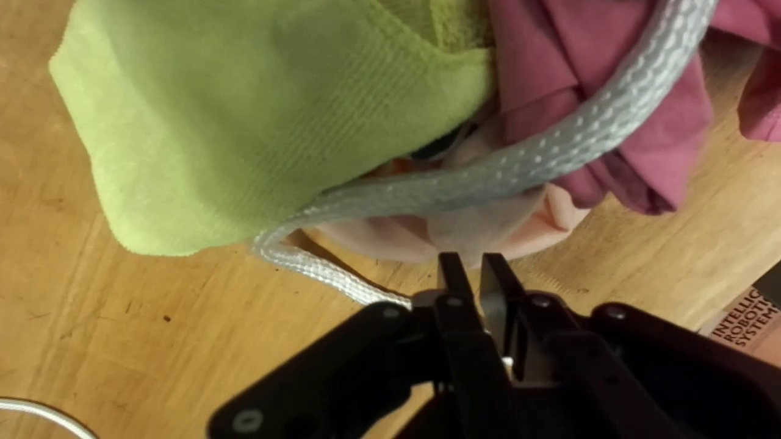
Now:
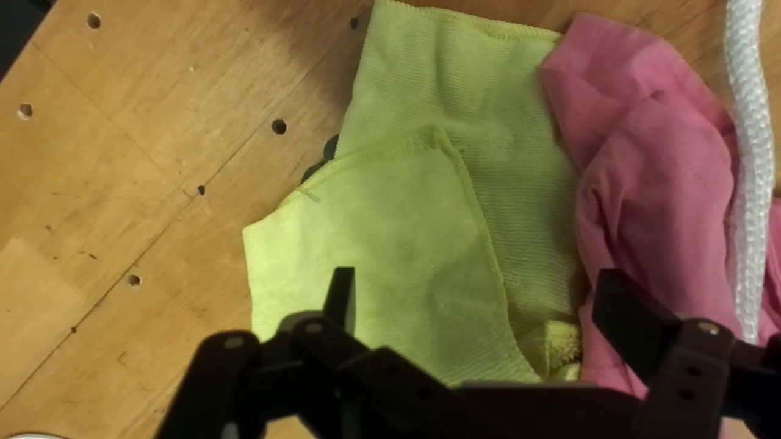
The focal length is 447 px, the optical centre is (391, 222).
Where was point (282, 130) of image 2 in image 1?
out of view
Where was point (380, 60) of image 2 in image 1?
out of view
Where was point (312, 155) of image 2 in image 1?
out of view
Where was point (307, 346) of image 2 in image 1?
on the gripper
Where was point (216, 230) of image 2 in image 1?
[25, 86]
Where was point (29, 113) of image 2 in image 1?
out of view
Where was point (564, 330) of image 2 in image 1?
[464, 7]
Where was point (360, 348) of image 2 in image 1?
on the gripper
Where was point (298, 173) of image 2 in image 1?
out of view
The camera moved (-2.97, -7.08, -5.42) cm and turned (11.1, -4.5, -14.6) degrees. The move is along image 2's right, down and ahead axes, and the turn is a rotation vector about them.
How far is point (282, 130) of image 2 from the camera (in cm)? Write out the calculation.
Match in image 1: out of view, so can't triangulate
Estimated depth ≈ 28.7 cm
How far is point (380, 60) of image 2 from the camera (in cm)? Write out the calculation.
Match in image 1: out of view, so can't triangulate
Estimated depth ≈ 24.8 cm
